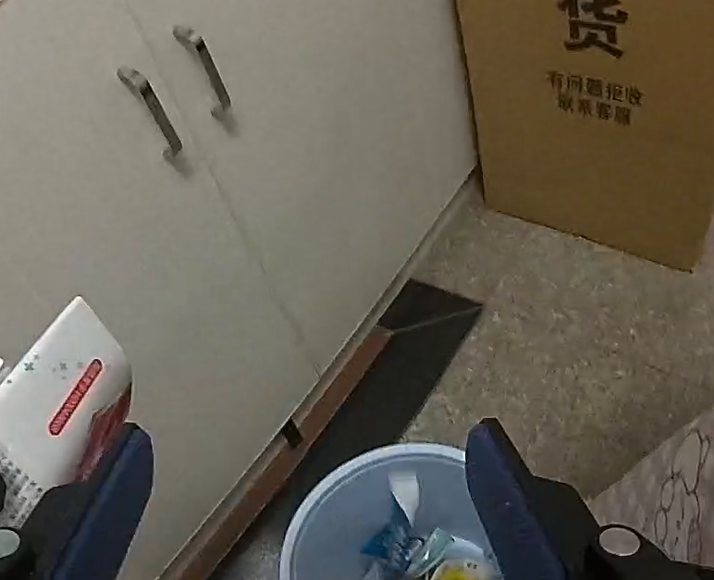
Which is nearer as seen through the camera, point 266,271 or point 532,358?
point 266,271

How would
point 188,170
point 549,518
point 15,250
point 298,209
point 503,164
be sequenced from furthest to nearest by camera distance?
point 503,164 > point 298,209 > point 188,170 > point 15,250 > point 549,518

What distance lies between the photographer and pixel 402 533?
2.199 ft

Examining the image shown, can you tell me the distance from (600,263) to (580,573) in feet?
3.221

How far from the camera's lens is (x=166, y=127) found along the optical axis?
466 millimetres

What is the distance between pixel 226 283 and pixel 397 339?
41.0 cm

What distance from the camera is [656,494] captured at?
296 mm

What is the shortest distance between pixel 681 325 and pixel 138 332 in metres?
0.821

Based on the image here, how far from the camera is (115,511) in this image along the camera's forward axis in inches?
3.47

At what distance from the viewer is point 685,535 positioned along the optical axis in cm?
24.6

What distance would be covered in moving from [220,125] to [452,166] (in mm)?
547

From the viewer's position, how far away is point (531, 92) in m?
0.842

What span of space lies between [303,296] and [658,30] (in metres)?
0.613

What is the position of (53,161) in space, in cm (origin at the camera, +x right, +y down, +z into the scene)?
(-24.5, -10.5, 40.9)

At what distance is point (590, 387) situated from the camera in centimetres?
82.4

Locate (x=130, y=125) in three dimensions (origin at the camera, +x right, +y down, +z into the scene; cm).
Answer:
(-19.7, -14.6, 46.0)

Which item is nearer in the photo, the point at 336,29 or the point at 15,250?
the point at 15,250

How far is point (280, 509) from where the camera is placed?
82.0 cm

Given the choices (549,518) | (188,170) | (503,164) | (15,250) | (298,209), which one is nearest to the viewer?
(549,518)

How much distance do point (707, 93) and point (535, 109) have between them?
0.290 m

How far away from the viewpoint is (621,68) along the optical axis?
0.713 m

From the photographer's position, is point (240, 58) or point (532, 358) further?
point (532, 358)

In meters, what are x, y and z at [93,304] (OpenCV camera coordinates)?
(-0.243, 0.014, 0.489)
